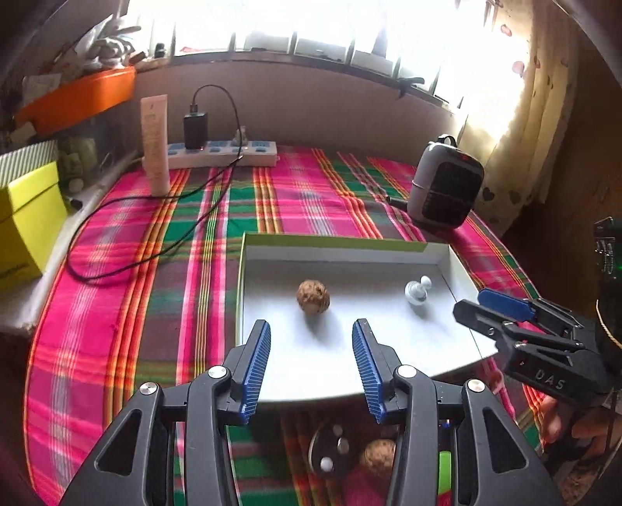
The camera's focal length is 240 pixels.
Q1. Check which of the spot at pixel column 271, row 156 and the spot at pixel column 152, row 366 is farther from the camera.
A1. That would be the spot at pixel column 271, row 156.

Q2. What's the z-distance of the spot at pixel column 268, row 423 from the camera?
A2. About 13.7 cm from the camera.

Q3. Tell me how far it is between the spot at pixel column 268, row 423 and the spot at pixel column 352, row 205.
A3. About 29.8 cm apart.

Q4. Please compute the straight-line distance between the spot at pixel column 271, row 156 and the spot at pixel column 152, row 366.
A4. 36.4 cm

Q5. Taking 100 cm as the threshold, is the spot at pixel column 396, row 72 beyond it from the camera? Reply YES or NO.
A5. NO.

